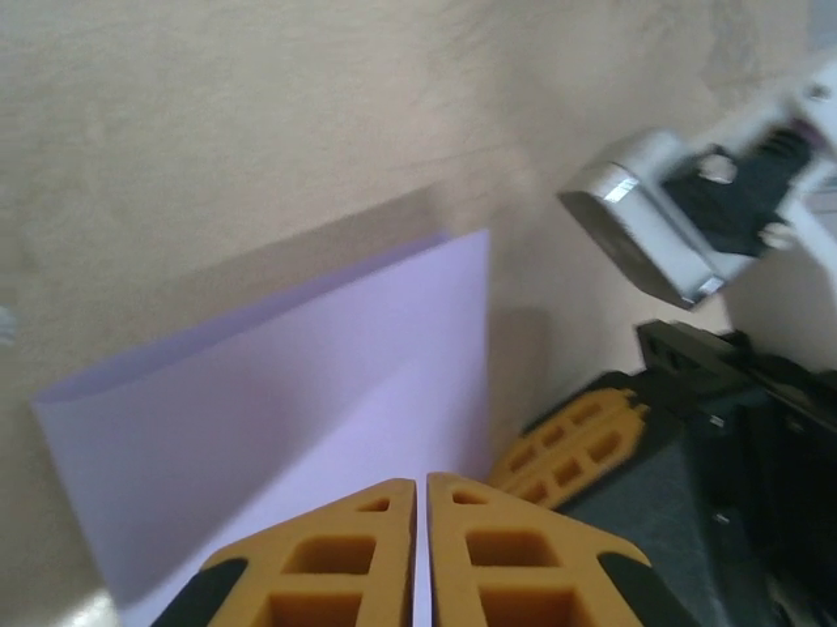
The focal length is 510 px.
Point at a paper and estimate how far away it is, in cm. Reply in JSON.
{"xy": [288, 392], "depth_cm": 10.8}
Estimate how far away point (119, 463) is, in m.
0.087
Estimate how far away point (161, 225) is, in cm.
8.8
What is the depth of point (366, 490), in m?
0.083
